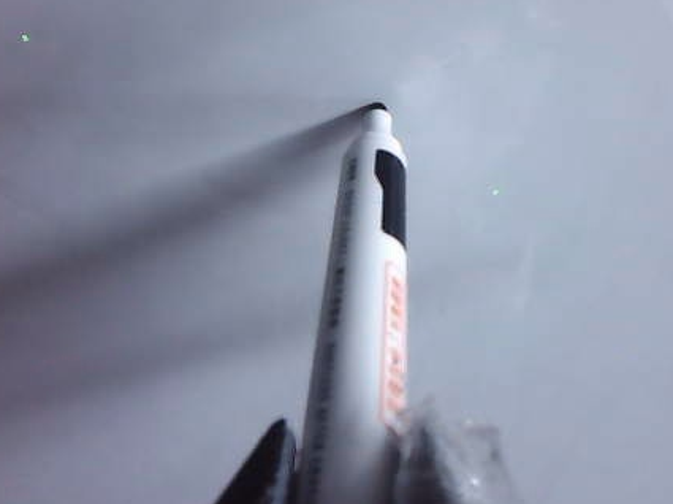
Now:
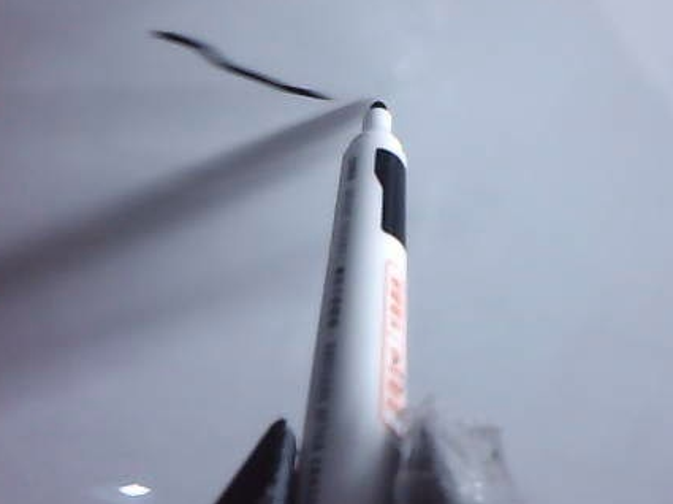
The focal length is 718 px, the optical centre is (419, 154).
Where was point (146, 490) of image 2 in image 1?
out of view
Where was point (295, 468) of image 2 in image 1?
on the gripper
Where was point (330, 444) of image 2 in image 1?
on the gripper
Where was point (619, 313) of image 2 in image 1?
out of view
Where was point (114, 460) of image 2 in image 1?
out of view
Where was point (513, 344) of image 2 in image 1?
out of view
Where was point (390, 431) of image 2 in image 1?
on the gripper
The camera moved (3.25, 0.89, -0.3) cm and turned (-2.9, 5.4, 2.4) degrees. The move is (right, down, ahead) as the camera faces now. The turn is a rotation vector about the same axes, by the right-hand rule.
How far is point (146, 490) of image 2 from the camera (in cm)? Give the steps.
Match in image 1: out of view, so can't triangulate
Depth ≈ 28.2 cm
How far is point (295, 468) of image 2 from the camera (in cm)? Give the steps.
Match in image 1: it moves with the camera, so can't triangulate
Depth ≈ 8.7 cm
